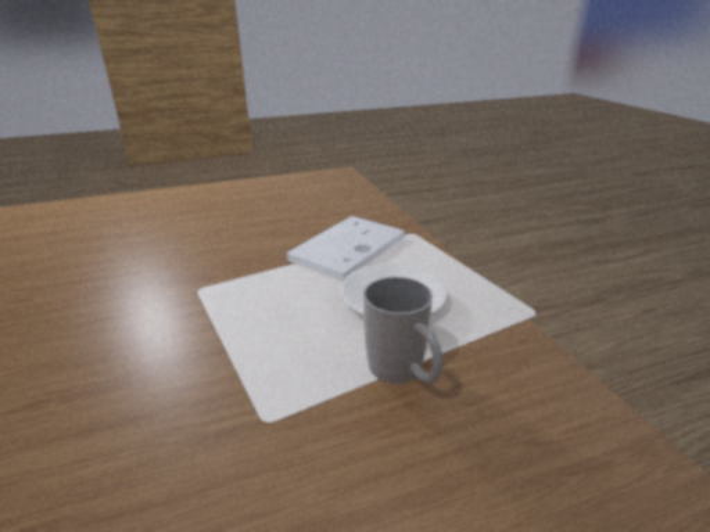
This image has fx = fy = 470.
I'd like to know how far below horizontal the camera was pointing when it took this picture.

about 29°

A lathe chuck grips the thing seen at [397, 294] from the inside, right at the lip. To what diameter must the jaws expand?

about 6.8 centimetres

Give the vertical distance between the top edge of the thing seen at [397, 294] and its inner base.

about 8.8 centimetres

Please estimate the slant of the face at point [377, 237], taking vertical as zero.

about 89°

